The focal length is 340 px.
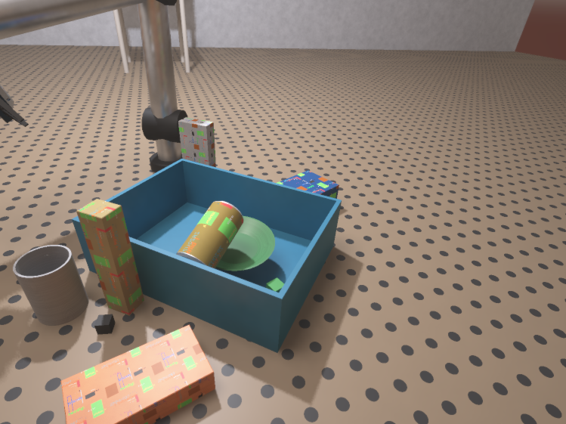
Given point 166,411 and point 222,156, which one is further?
point 222,156

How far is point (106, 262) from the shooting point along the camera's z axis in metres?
0.502

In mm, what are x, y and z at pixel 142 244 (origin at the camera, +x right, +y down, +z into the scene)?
(-224, 51, 532)

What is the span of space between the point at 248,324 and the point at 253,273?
156mm

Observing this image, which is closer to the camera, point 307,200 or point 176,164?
point 307,200

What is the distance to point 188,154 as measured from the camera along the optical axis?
2.931 feet

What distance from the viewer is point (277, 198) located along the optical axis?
0.742 metres

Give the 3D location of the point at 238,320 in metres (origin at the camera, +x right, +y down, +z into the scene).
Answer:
(-0.070, 0.169, 0.519)

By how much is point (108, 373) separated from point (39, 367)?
13.0 centimetres

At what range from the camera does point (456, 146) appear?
134.0 cm

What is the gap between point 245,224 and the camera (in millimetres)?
687

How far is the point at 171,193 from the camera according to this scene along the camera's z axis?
2.624 feet

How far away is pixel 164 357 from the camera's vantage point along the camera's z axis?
455 millimetres

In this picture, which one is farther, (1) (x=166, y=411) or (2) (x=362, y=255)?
(2) (x=362, y=255)

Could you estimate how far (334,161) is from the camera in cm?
114.8

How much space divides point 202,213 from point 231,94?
3.918ft

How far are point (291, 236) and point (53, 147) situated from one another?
90.2cm
